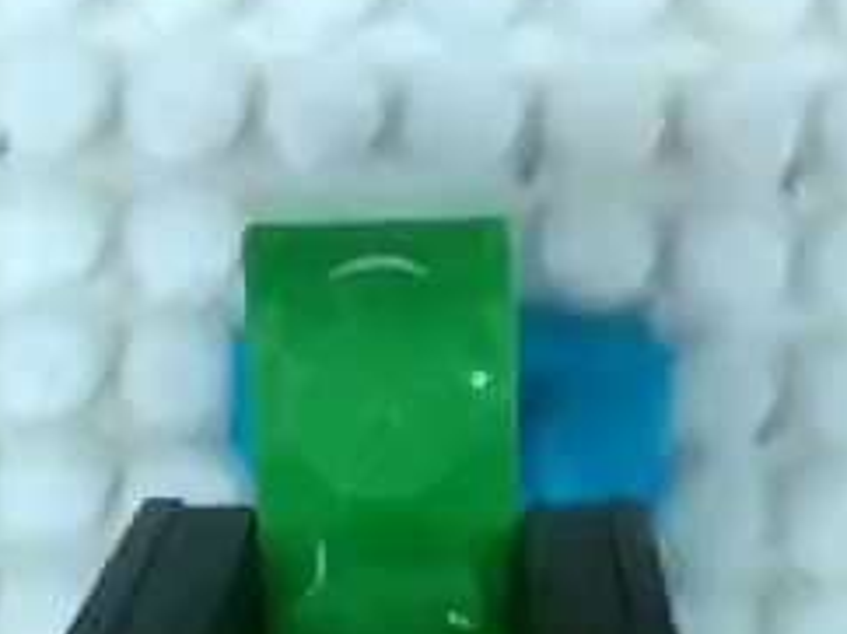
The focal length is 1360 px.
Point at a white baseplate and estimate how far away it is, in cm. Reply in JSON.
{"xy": [824, 68], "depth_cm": 31.1}
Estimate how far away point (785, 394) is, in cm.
32.1
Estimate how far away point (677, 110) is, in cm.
30.9
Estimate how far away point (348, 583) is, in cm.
13.2
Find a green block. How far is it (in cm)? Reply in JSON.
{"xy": [379, 327], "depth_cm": 13.2}
